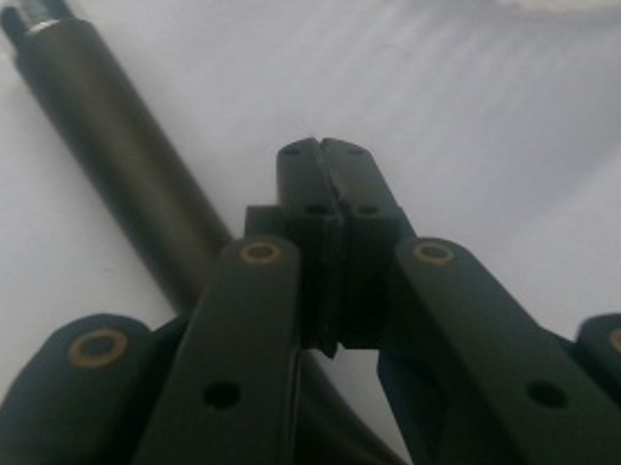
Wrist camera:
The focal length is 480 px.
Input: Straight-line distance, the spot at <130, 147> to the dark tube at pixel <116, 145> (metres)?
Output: They're about 0.003 metres apart.
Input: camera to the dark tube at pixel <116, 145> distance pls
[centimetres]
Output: It's 9.6 centimetres away.
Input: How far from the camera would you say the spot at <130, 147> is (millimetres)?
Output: It's 96 millimetres away.
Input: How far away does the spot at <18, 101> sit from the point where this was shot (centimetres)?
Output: Somewhere near 11.0 centimetres.
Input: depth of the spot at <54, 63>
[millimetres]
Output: Somewhere near 95 millimetres.
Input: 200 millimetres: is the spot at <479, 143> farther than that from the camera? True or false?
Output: false
